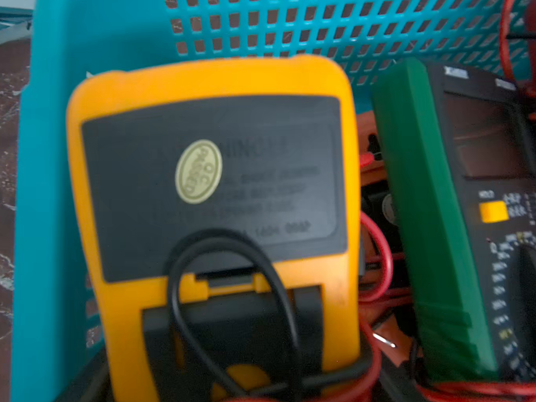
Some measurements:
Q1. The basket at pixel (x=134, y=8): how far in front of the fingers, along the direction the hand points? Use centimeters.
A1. I'd say 8.9 centimeters.

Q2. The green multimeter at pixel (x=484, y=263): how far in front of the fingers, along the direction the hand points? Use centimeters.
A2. I'd say 1.4 centimeters.

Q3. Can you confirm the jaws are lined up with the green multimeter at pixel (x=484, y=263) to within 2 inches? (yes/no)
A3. no

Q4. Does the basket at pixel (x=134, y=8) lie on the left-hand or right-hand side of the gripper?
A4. That's left.

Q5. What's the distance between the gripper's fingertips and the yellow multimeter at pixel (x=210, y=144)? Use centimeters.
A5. About 7.0 centimeters from the yellow multimeter at pixel (x=210, y=144).

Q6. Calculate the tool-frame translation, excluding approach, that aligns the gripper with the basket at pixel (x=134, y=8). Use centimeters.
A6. To center the basket at pixel (x=134, y=8) on the tool axis, the gripper moves 5.0 centimeters to the left and 10.0 centimeters up.

